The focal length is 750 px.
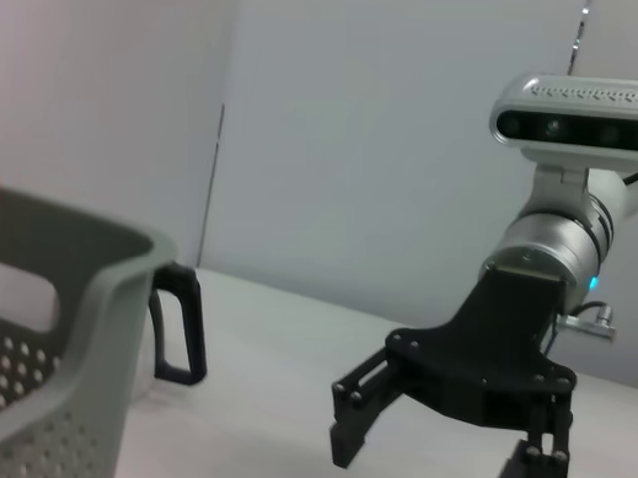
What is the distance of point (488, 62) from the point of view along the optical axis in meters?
0.85

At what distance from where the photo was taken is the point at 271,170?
0.93 m

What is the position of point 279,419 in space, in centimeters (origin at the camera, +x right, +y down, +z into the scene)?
(-3.1, 14.2, 59.0)

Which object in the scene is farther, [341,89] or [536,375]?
[341,89]

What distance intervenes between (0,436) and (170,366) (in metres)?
0.37

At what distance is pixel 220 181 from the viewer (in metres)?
0.94

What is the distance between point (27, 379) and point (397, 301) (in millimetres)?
612

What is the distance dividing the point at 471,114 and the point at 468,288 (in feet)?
0.68

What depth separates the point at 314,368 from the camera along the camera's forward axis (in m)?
0.70

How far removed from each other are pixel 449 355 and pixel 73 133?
1.366 ft

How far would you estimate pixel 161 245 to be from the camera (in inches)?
12.18

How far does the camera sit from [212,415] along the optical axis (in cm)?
57.7

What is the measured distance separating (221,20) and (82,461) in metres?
0.66

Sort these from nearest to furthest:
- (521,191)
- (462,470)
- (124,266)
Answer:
(124,266) < (462,470) < (521,191)

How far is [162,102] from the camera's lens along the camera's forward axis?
0.78 m

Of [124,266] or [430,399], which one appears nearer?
[124,266]

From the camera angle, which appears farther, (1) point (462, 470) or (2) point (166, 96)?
(2) point (166, 96)

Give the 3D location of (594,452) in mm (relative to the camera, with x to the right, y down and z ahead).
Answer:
(235, 183, 638)

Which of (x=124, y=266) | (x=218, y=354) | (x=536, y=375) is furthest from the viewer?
(x=218, y=354)

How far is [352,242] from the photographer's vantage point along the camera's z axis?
0.92 m

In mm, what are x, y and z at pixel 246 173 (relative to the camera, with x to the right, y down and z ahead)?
(-90, -81, 933)

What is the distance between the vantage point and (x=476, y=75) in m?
0.86

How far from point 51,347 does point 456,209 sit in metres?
0.61
